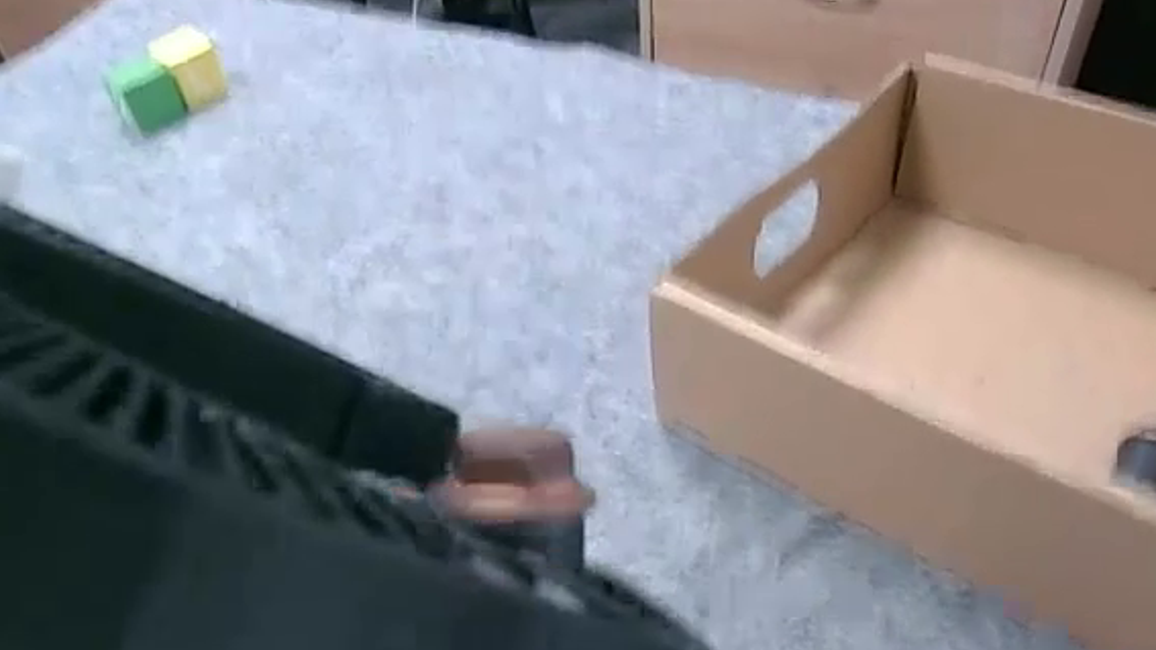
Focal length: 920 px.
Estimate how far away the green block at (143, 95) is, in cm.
54.3
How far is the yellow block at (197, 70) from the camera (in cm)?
55.0
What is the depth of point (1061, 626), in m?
0.276
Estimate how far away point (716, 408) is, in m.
0.338
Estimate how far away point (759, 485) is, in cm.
32.3
